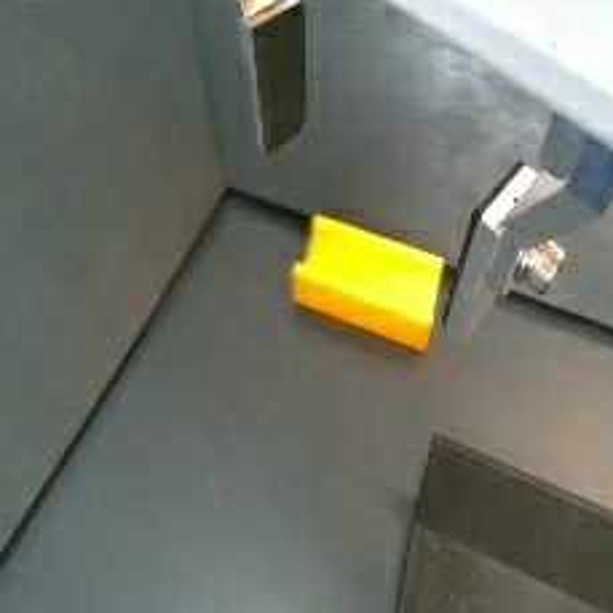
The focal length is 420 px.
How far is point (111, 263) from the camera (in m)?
0.283
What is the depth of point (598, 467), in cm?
26.3
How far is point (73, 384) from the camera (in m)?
0.258
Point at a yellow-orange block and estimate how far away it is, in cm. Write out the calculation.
Position in the image: (376, 285)
Edges: (305, 259), (436, 305)
Size in the image = √((436 − 305)² + (305 − 259)²) = 139 px
True size ≈ 10.0 cm
Depth = focal length × true size ÷ size in the image = 420 × 10.0 ÷ 139 = 30.2 cm
